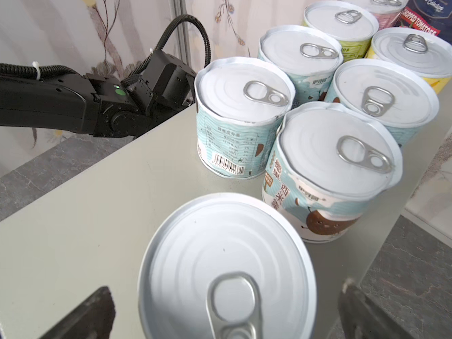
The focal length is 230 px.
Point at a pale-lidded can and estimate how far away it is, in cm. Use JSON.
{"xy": [245, 91], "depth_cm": 16.5}
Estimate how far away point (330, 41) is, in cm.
21.1
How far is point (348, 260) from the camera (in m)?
0.163
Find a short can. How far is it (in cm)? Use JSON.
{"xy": [376, 87], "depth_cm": 17.5}
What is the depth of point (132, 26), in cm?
68.6
